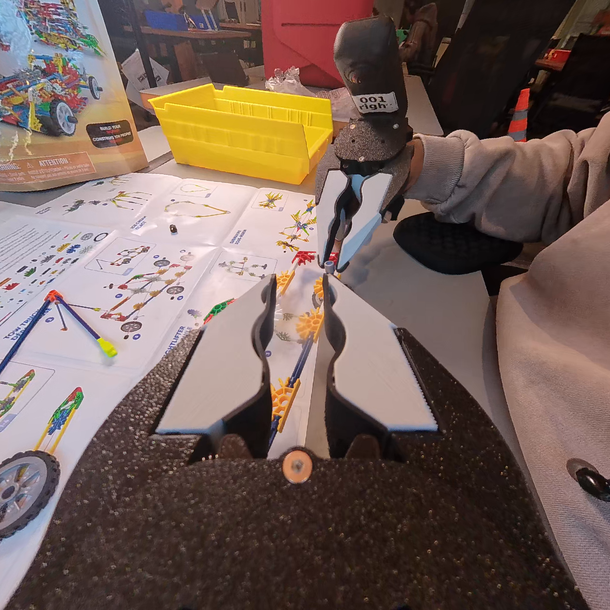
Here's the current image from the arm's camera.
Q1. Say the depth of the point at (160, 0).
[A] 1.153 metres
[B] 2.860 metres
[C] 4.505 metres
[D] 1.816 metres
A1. B

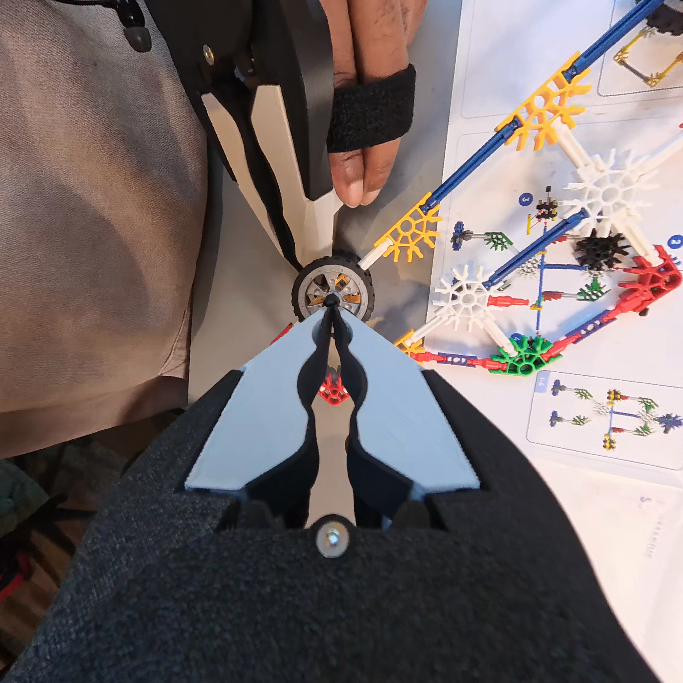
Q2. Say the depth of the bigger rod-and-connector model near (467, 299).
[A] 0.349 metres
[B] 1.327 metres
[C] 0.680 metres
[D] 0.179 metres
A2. D

